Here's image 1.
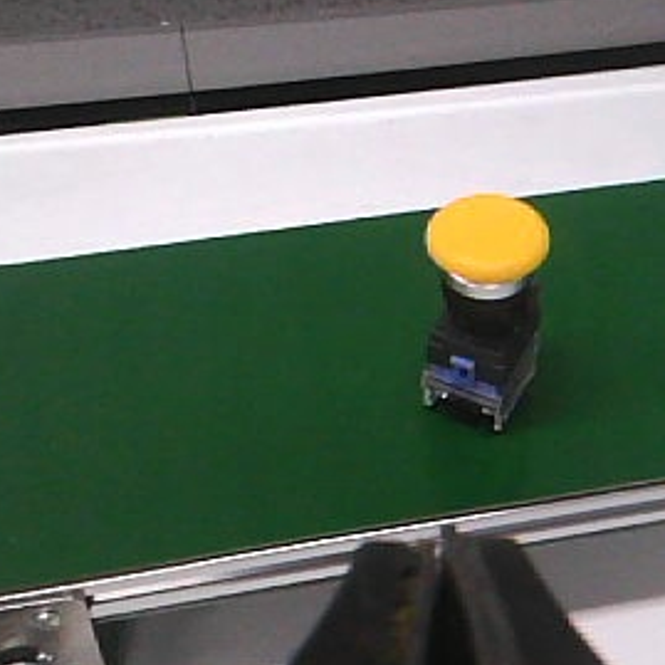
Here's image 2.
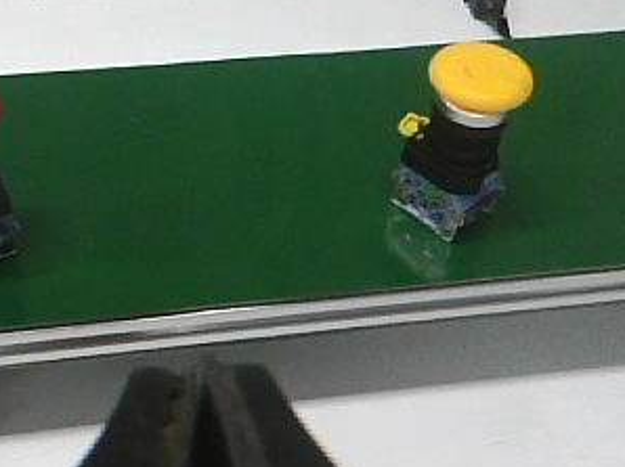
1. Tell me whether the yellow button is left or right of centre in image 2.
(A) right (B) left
A
